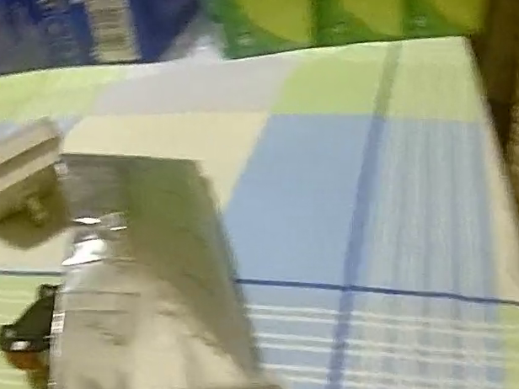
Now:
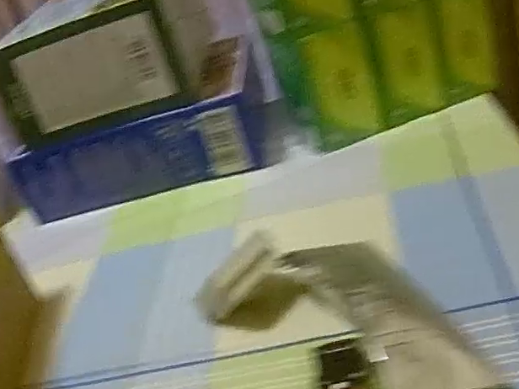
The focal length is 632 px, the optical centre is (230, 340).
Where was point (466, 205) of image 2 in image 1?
[360, 149]
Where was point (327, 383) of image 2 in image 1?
[11, 337]
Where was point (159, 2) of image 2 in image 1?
out of view
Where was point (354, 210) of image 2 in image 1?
[217, 126]
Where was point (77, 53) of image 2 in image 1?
out of view
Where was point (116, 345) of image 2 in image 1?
out of view
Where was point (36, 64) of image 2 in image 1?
out of view
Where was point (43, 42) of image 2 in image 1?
out of view
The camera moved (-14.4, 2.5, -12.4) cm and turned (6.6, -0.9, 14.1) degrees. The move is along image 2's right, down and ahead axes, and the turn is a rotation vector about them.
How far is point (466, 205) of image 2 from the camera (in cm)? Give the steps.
Same point in image 1: (360, 149)
Lens distortion: too large to triangulate
Depth by eye ~ 51.5 cm
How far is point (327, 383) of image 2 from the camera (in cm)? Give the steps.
Same point in image 1: (11, 337)
Lens distortion: too large to triangulate
Depth by eye ~ 39.1 cm
